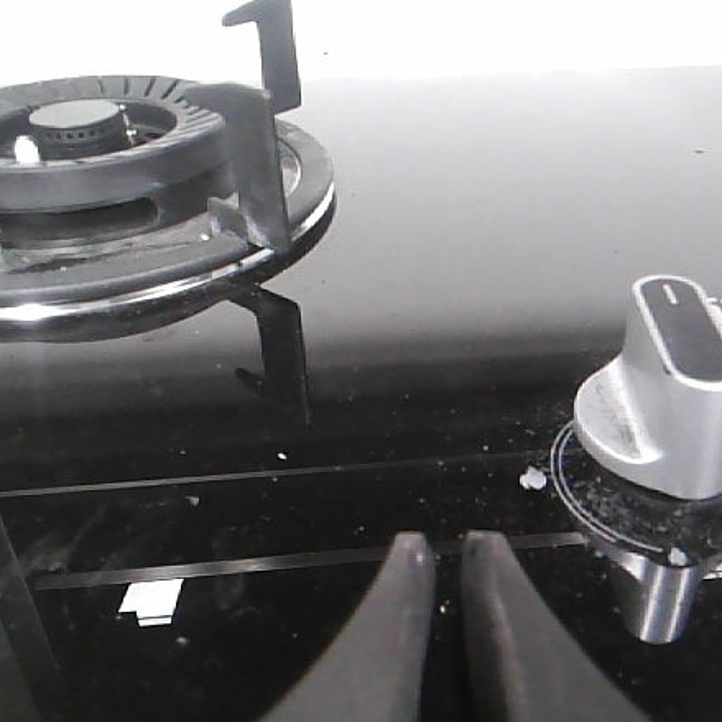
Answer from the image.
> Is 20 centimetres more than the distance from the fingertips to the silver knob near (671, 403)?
yes
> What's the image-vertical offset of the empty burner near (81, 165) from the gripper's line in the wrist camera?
up: 3.6 centimetres
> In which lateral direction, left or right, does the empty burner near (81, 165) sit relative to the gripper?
left
